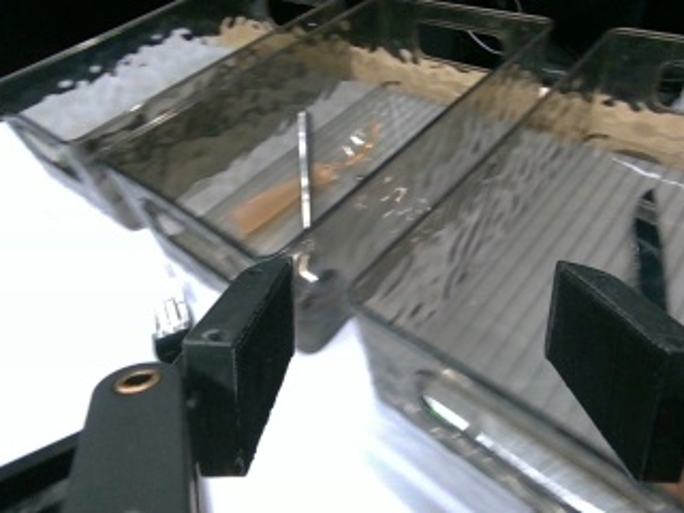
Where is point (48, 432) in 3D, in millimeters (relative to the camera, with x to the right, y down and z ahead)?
(-148, 89, 243)

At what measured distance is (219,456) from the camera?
72 mm

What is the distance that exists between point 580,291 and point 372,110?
0.341 metres

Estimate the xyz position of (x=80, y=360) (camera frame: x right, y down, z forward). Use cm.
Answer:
(-14.7, 5.9, 27.1)

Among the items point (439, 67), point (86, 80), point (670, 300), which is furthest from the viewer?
point (86, 80)

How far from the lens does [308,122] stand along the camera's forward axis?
0.374 meters

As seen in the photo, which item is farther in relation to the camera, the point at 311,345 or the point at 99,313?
the point at 99,313

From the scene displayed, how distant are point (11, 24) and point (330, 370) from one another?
69.2 centimetres

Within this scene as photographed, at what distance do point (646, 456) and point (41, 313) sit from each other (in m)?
0.333

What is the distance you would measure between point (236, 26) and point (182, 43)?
0.216ft

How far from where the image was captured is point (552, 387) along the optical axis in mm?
206

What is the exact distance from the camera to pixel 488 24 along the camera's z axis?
32.9 cm

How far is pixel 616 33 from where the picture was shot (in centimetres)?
27.5

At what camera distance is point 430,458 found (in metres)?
0.197

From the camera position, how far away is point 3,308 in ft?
1.028

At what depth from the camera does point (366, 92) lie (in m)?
0.415

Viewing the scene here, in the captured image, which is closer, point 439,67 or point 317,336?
point 317,336
